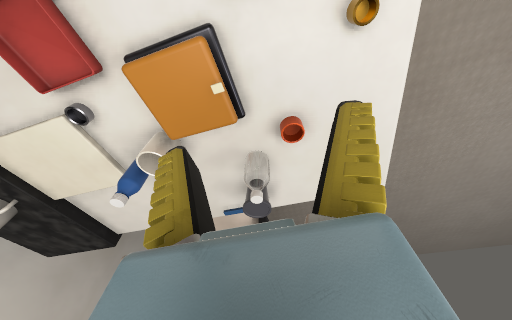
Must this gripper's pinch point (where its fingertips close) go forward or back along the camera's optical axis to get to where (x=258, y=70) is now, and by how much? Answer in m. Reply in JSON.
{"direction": "forward", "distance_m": 0.209}

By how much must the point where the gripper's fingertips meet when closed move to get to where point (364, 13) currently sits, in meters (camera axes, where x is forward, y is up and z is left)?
(0.152, 0.212, -0.164)

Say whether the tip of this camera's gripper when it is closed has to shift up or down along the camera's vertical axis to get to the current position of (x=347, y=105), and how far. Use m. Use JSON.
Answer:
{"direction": "up", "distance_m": 0.019}

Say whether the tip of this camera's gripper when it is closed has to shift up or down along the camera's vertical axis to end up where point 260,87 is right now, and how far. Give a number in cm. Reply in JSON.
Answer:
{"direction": "up", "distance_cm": 12.8}

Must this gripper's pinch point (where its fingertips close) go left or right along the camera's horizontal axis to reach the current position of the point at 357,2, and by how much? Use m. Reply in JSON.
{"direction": "right", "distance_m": 0.139}

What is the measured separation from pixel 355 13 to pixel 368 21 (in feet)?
0.078

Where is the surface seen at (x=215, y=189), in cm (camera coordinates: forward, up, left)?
(56.4, -8.8, 12.0)

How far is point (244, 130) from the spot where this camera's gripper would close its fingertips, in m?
0.298

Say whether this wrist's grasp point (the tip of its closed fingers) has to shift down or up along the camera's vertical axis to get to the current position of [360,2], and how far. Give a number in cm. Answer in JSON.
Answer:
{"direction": "up", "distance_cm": 20.7}

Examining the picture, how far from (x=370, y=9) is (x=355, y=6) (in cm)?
3.5

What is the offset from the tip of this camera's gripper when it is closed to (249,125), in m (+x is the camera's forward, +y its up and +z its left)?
(0.284, 0.064, 0.017)

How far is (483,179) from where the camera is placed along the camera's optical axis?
5.207 feet

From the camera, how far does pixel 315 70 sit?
34.8cm

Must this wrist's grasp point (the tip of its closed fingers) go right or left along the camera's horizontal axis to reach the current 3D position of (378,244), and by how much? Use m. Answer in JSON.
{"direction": "right", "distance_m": 0.023}

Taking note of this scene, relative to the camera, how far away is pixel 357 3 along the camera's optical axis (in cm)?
26.6

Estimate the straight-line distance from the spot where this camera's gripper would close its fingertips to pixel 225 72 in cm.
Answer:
24.8

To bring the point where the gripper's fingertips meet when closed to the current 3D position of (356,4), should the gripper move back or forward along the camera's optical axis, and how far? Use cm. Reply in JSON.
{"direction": "forward", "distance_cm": 12.7}

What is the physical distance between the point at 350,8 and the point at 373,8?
1.26 inches

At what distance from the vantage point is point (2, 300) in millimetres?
712

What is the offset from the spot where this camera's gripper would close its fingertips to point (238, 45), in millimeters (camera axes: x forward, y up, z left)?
(184, 182, 33)
